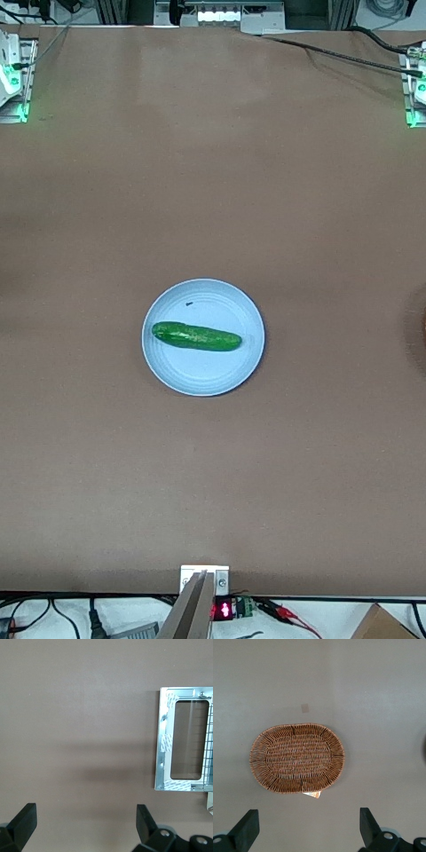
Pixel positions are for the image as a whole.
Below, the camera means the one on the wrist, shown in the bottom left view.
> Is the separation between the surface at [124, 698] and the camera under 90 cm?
Yes.
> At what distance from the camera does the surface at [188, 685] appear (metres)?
The surface at [188, 685] sits about 0.487 m away.
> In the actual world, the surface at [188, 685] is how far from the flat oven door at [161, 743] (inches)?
Around 7.1 in, point to point.
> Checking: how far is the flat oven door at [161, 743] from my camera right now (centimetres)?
48.0 cm from the camera.
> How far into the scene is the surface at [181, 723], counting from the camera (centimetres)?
Looks like 50.5 cm.
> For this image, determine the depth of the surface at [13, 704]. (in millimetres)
Around 492 mm.
